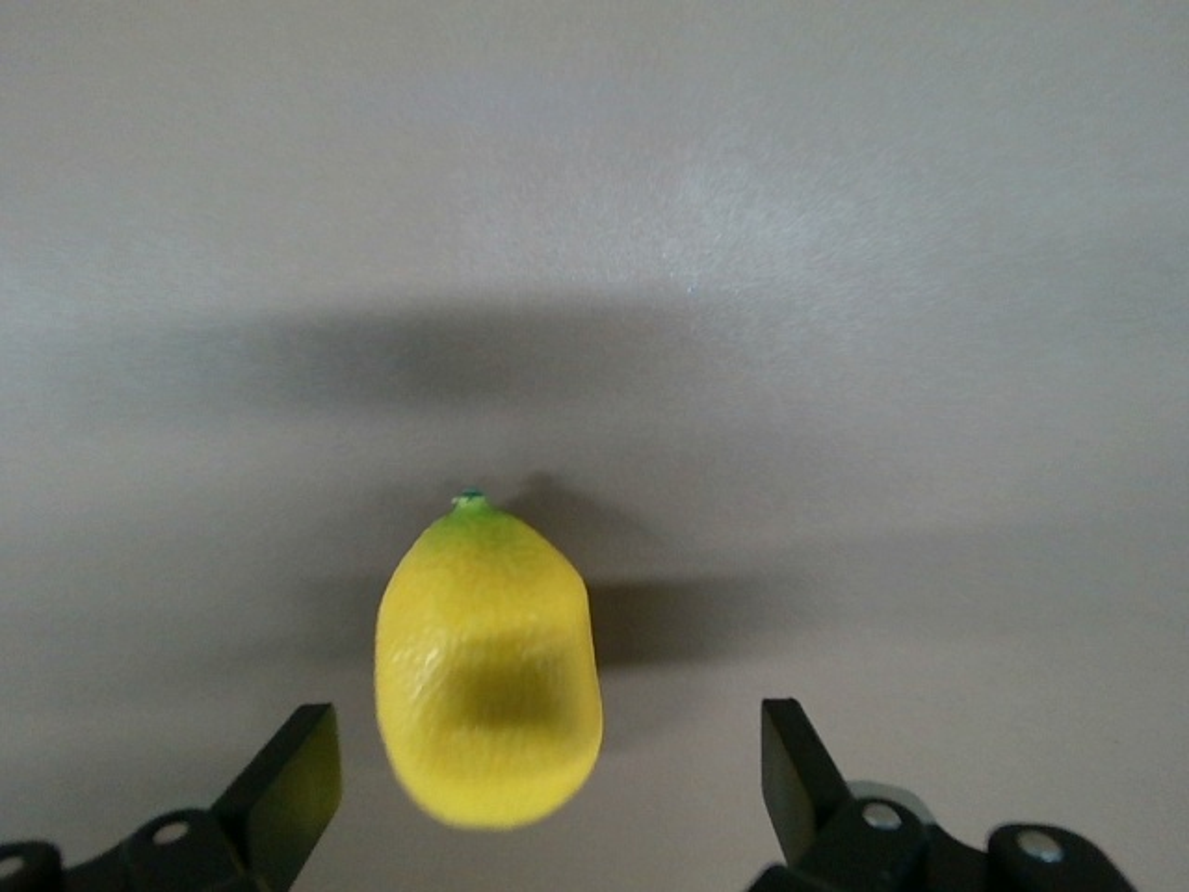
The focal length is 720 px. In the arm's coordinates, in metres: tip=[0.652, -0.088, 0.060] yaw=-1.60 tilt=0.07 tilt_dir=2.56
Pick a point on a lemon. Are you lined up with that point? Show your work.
Lemon: at (489, 669)
Going straight down, the gripper lands at: (559, 666)
Error right in the picture ≈ -0.017 m
Error up in the picture ≈ 0.003 m
Picture right, in the arm's axes = (cos(yaw), sin(yaw)) = (cos(-1.60), sin(-1.60)) = (-0.029, -1.000)
Picture up, in the arm's axes = (-sin(yaw), cos(yaw)) = (1.000, -0.029)
Move = error right · picture right + error up · picture up = -0.017 · (-0.029, -1.000) + 0.003 · (1.000, -0.029) = (0.003, 0.017) m
Target = tip + move = (0.652, -0.088) + (0.003, 0.017) = (0.655, -0.071) m
Length of the move = √(0.003² + 0.017²) = 0.017 m
Lined up (within 0.02 m)? 0.017 < 0.02, so yes
